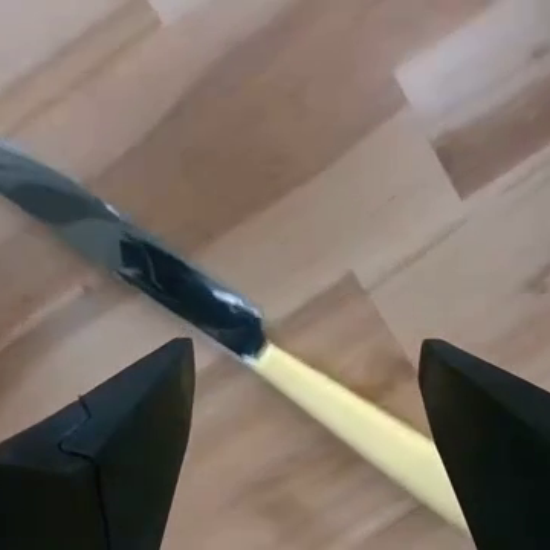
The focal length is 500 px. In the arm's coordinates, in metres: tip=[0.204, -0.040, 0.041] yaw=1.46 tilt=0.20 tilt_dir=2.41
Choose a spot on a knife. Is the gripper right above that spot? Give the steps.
Knife: pixel (190, 315)
Going straight down, the gripper lands at: (284, 310)
Error right in the picture ≈ -0.029 m
Error up in the picture ≈ -0.001 m
Picture right, in the arm's axes = (cos(yaw), sin(yaw)) = (cos(1.46), sin(1.46)) = (0.111, 0.994)
Picture up, in the arm's axes = (-sin(yaw), cos(yaw)) = (-0.994, 0.111)
Move = error right * picture right + error up * picture up = -0.029 * (0.111, 0.994) + (-0.001) * (-0.994, 0.111) = (-0.002, -0.029) m
Target = tip + move = (0.204, -0.040) + (-0.002, -0.029) = (0.202, -0.069) m
Length of the move = sqrt((-0.002)^2 + (-0.029)^2) = 0.029 m
Lined up (within 0.02 m)? 0.029 >= 0.02, so no
